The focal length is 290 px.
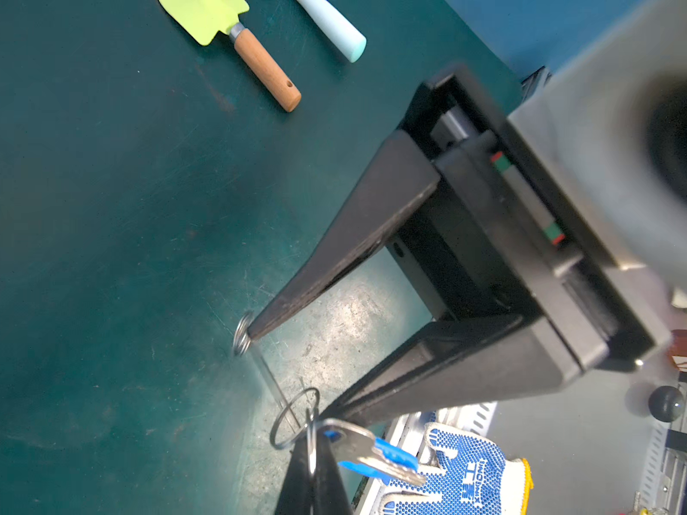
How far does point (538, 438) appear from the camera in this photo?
1.371ft

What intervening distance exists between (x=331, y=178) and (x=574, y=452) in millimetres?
510

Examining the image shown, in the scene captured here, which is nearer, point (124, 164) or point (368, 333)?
point (124, 164)

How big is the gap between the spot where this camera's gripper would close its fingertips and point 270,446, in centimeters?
22.4

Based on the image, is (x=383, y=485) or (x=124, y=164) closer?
(x=124, y=164)

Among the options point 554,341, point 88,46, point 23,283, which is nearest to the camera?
point 554,341

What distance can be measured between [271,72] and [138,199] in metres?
0.179

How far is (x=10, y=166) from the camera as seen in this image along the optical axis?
21.7cm

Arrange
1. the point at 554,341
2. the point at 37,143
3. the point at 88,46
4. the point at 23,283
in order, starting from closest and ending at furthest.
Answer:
the point at 554,341, the point at 23,283, the point at 37,143, the point at 88,46

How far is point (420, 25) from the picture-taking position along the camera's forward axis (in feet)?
1.449

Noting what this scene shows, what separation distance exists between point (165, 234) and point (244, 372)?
0.481 ft

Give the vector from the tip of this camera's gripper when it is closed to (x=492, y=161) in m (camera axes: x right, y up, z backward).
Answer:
(0.055, 0.085, -0.006)

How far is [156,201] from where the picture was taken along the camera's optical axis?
260 millimetres

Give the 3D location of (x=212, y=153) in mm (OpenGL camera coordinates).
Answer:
(-135, 97, -290)

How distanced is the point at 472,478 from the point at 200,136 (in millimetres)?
479

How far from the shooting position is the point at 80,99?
0.247 metres

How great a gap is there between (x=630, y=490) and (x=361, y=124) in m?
0.674

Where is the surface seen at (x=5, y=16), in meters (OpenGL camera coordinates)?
(-0.290, 0.194, -0.234)

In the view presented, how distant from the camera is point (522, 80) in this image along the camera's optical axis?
52.8 cm

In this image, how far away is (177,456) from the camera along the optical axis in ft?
0.762

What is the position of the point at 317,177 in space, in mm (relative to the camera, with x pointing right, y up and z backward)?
(-33, 83, -336)

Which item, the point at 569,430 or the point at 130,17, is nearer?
the point at 130,17

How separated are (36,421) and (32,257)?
0.126 m

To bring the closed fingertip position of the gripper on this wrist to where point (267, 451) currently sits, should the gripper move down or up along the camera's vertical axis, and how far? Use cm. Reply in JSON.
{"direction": "down", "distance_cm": 12.2}

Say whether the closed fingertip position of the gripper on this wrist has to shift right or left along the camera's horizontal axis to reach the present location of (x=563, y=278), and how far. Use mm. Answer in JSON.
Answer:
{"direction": "right", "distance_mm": 75}

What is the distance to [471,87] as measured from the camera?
0.098m

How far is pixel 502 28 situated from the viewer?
1.612ft
